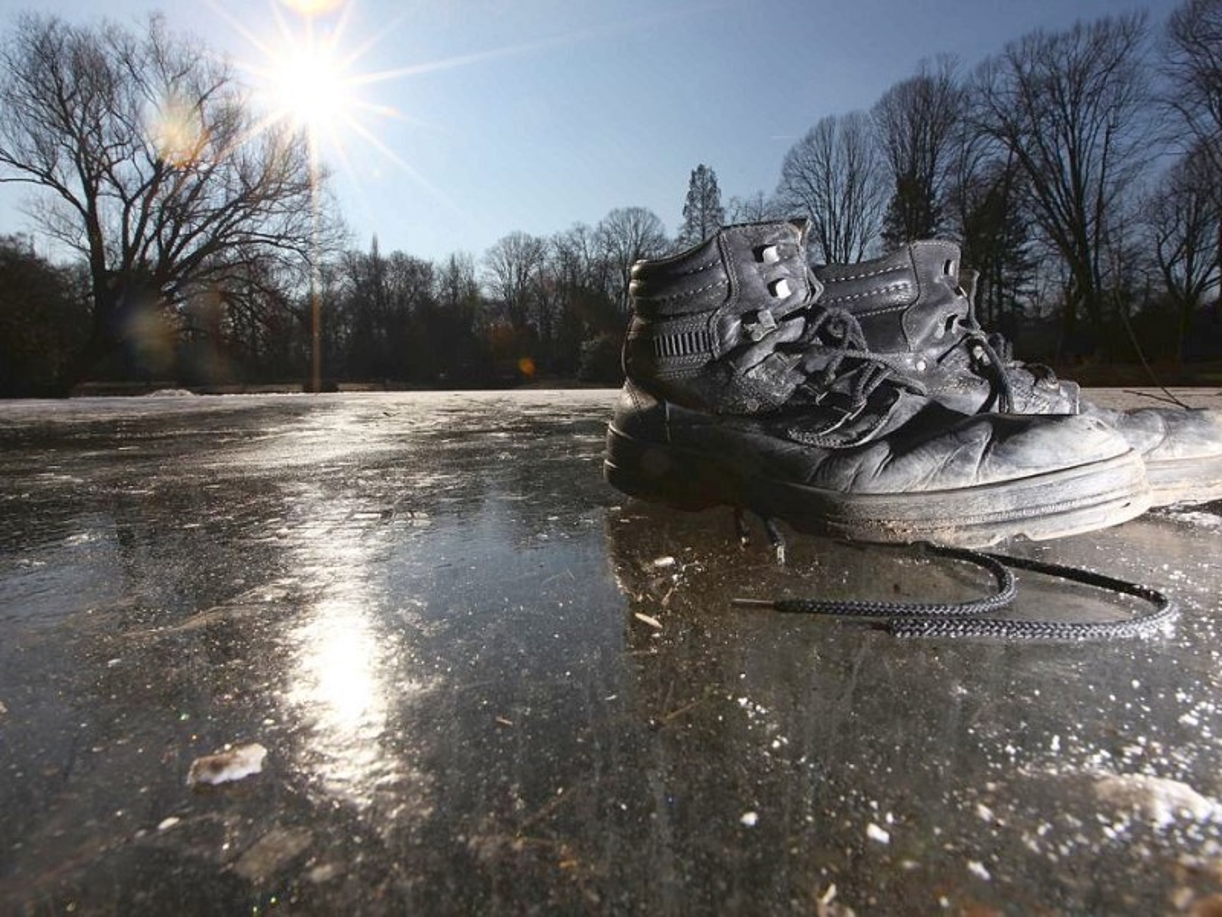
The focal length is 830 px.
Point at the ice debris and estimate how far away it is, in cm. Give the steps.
Location: (226, 764)
Edge pixels: (187, 777), (266, 754)
Size in the image = √((266 - 187)² + (777 - 754)²) = 82 px
Real size ≈ 1.6 cm
Distance = focal length · real size / size in the image = 830 · 1.6 / 82 = 16.2 cm
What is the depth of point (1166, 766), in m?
0.155
